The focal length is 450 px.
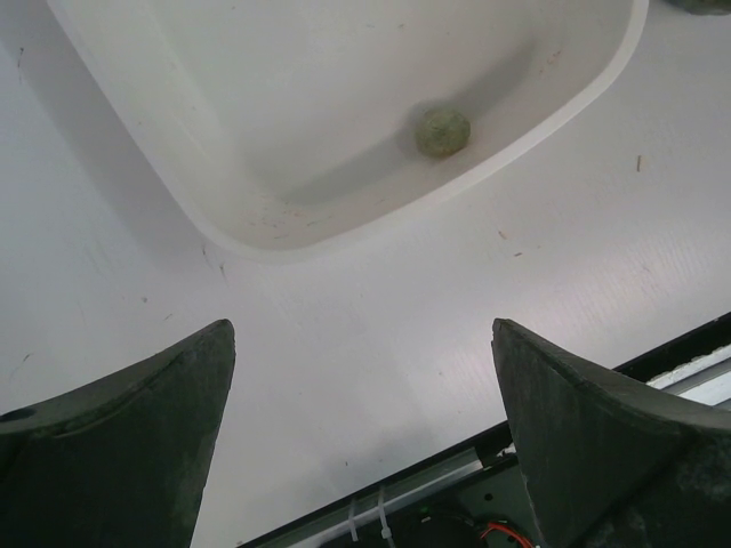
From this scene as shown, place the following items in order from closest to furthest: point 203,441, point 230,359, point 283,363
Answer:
point 203,441, point 230,359, point 283,363

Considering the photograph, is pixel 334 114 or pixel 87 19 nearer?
pixel 87 19

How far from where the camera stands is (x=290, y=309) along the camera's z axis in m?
0.334

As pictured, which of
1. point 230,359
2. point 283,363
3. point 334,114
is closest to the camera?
point 230,359

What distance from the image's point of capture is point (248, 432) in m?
0.351

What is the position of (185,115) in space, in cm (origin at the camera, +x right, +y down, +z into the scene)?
(-12.9, -11.2, 31.1)

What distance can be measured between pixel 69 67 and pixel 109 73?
0.112m

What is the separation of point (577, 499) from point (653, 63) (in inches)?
12.48

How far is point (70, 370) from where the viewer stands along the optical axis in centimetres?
35.0

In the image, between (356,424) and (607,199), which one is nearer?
(607,199)

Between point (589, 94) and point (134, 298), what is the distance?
1.094ft

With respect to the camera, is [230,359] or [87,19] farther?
[87,19]

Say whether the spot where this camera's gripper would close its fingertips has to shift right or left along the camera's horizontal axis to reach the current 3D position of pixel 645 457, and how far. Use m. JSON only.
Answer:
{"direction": "right", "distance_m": 0.045}

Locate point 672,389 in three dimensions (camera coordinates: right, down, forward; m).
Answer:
(0.227, 0.086, 0.329)

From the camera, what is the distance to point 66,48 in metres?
0.313

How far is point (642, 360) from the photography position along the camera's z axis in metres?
0.328

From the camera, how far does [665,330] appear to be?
1.059 feet

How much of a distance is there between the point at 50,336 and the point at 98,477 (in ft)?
1.119

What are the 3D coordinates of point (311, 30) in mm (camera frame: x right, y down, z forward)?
(-40, -168, 303)

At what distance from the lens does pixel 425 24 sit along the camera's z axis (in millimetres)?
299

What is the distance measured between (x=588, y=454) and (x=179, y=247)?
31.2cm

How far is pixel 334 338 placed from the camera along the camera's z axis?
1.101ft

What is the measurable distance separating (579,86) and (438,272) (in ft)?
0.483

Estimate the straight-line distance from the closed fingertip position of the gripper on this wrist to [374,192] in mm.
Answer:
181

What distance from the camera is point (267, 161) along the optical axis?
31.8 cm

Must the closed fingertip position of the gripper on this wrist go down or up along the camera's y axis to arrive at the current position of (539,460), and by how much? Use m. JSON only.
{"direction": "down", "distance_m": 0.027}

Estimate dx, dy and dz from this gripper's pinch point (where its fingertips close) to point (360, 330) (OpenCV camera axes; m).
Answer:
(-0.004, 0.023, 0.185)
